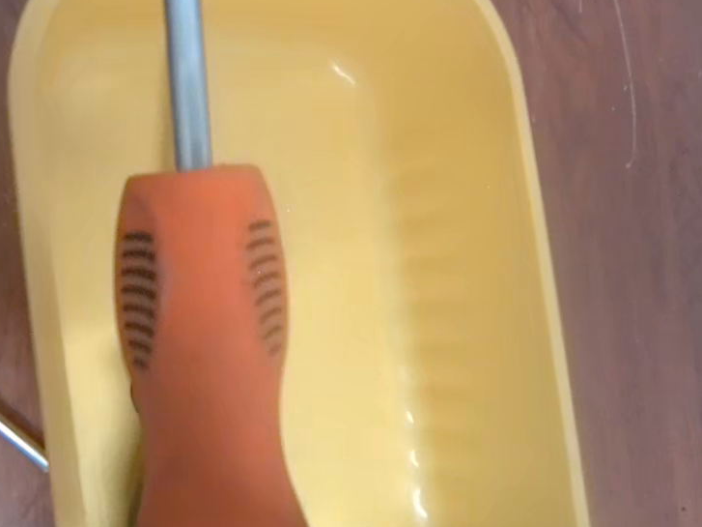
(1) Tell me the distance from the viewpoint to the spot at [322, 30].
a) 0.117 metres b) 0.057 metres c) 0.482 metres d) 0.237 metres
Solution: d) 0.237 metres
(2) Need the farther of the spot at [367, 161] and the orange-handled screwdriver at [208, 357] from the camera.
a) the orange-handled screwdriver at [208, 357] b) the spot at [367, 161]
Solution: b) the spot at [367, 161]
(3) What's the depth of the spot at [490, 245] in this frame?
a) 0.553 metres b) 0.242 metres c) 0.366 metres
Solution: b) 0.242 metres
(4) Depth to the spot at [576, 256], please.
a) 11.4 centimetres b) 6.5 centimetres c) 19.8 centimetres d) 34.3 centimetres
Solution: d) 34.3 centimetres
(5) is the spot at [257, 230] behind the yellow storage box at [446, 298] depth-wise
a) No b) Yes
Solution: a) No
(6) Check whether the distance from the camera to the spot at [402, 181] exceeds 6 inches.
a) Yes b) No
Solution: a) Yes
